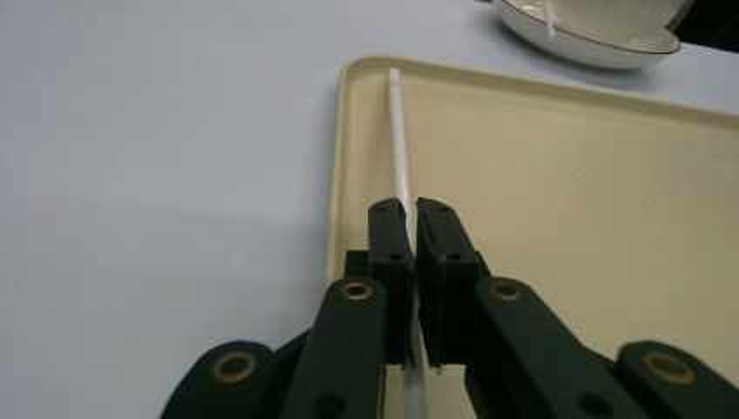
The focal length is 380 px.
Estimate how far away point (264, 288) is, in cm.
12.8
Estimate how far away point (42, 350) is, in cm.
10.3
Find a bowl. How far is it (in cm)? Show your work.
Pixel: (609, 53)
Edge pixels: (500, 17), (678, 50)
Span in pixels = √((678 - 500)² + (50 - 17)²) = 181 px
Real span ≈ 15.6 cm
Distance from the camera = focal length · real span / span in pixels = 380 · 15.6 / 181 = 32.8 cm
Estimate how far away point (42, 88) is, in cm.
17.9
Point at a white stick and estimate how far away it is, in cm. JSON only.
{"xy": [413, 395], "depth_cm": 8.2}
